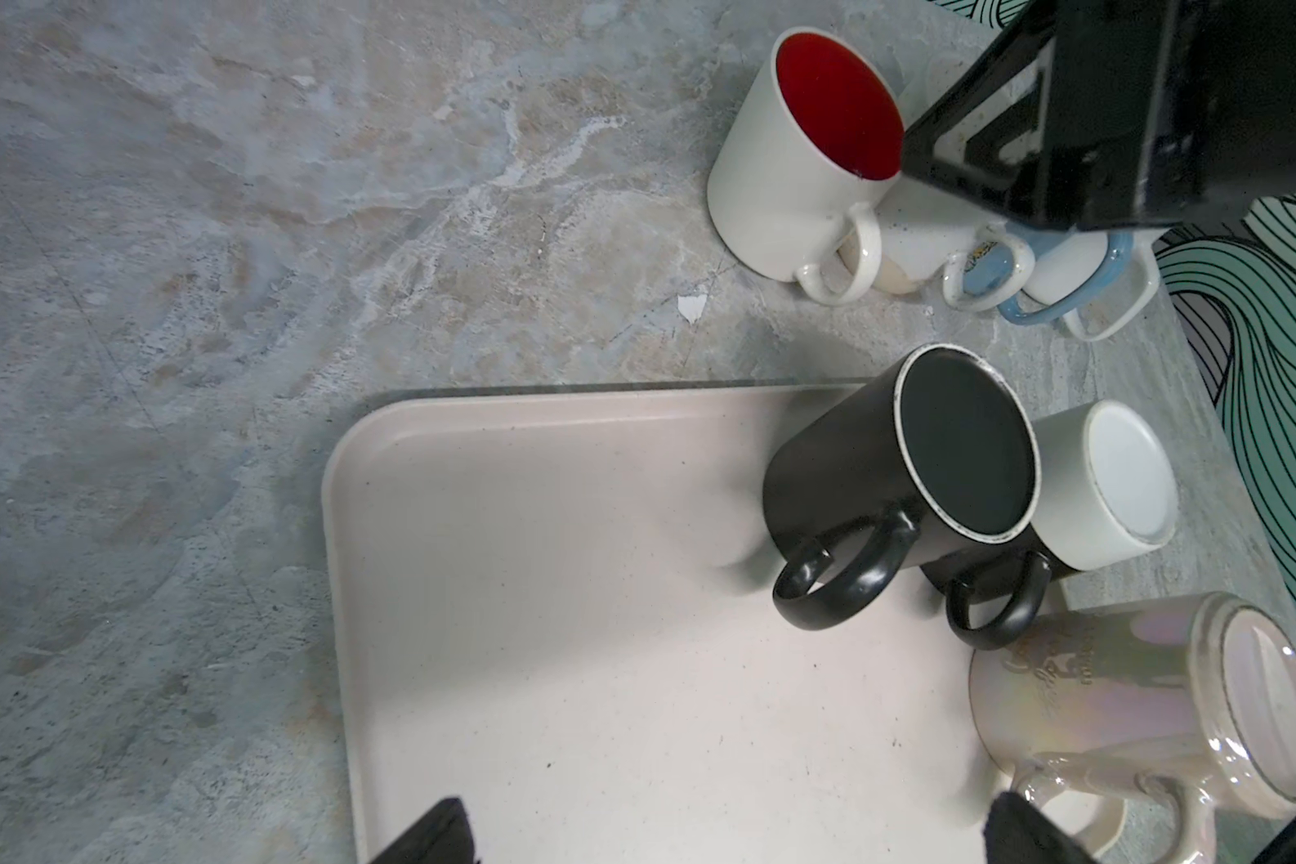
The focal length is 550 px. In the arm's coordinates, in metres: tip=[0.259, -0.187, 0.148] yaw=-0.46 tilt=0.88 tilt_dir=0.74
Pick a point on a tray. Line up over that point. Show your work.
Tray: at (548, 526)
Spot straight below the gripper: (574, 762)
Offset right in the picture ≈ -0.018 m
Offset up in the picture ≈ 0.087 m
Picture right, in the arm's axes = (cos(yaw), sin(yaw)) = (cos(-0.46), sin(-0.46)) = (0.896, -0.444)
Picture up, in the arm's axes = (-sin(yaw), cos(yaw)) = (0.444, 0.896)
Move = offset right × picture right + offset up × picture up = -0.018 × (0.896, -0.444) + 0.087 × (0.444, 0.896) = (0.022, 0.086) m
Goal = tip + move = (0.259, -0.187) + (0.022, 0.086) = (0.281, -0.101) m
Length of the move = √(0.022² + 0.086²) = 0.089 m
Lined up to begin with (within 0.02 m)? 0.089 ≥ 0.02, so no
